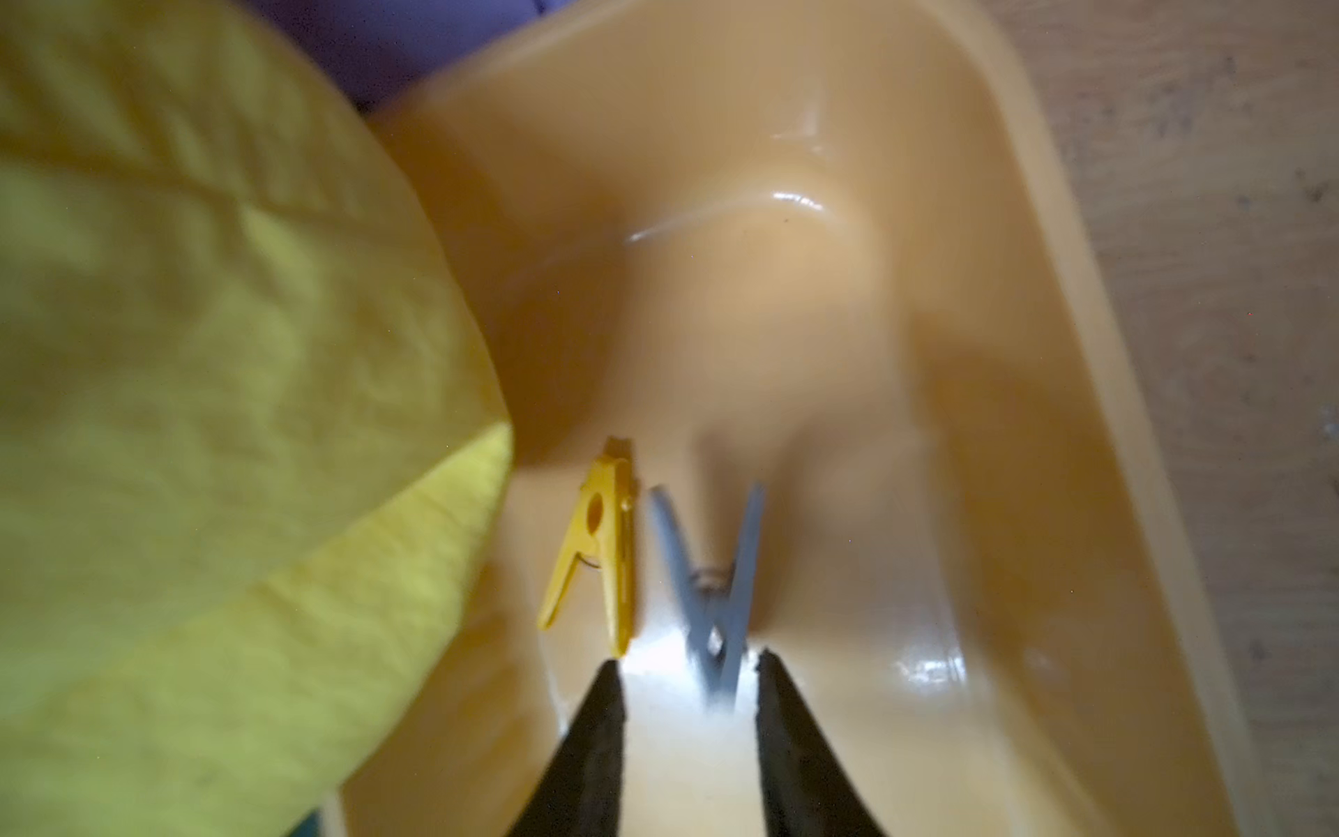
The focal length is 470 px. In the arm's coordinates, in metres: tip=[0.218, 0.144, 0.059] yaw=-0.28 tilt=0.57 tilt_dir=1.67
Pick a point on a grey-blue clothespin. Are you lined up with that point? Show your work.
Grey-blue clothespin: pixel (717, 579)
Going straight down, the gripper lands at: (710, 619)
Error right in the picture ≈ 0.000 m
Error up in the picture ≈ 0.007 m
Picture right, in the arm's axes = (cos(yaw), sin(yaw)) = (cos(-0.28), sin(-0.28)) = (0.961, -0.276)
Picture up, in the arm's axes = (-sin(yaw), cos(yaw)) = (0.276, 0.961)
Move = error right × picture right + error up × picture up = 0.000 × (0.961, -0.276) + 0.007 × (0.276, 0.961) = (0.002, 0.007) m
Goal = tip + move = (0.218, 0.144) + (0.002, 0.007) = (0.220, 0.151) m
Distance to move = √(0.002² + 0.007²) = 0.007 m
Lined up (within 0.02 m)? 0.007 < 0.02, so yes
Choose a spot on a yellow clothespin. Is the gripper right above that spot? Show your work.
Yellow clothespin: pixel (598, 552)
Going straight down, the gripper lands at: (710, 619)
Error right in the picture ≈ -0.033 m
Error up in the picture ≈ 0.014 m
Picture right, in the arm's axes = (cos(yaw), sin(yaw)) = (cos(-0.28), sin(-0.28)) = (0.961, -0.276)
Picture up, in the arm's axes = (-sin(yaw), cos(yaw)) = (0.276, 0.961)
Move = error right × picture right + error up × picture up = -0.033 × (0.961, -0.276) + 0.014 × (0.276, 0.961) = (-0.028, 0.023) m
Goal = tip + move = (0.218, 0.144) + (-0.028, 0.023) = (0.190, 0.167) m
Distance to move = √((-0.028)² + 0.023²) = 0.036 m
Lined up (within 0.02 m)? 0.036 ≥ 0.02, so no
